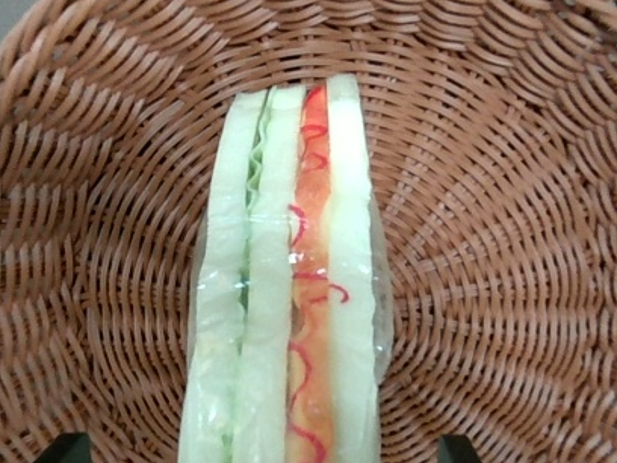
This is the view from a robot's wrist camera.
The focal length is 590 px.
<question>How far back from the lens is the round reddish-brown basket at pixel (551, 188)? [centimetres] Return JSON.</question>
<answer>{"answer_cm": 23.1}</answer>
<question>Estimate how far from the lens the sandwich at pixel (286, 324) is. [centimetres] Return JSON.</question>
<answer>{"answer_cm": 15.5}</answer>
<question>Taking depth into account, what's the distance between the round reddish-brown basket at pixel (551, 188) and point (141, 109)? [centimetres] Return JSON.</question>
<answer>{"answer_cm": 16.4}</answer>
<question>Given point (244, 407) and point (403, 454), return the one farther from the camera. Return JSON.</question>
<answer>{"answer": "point (403, 454)"}</answer>
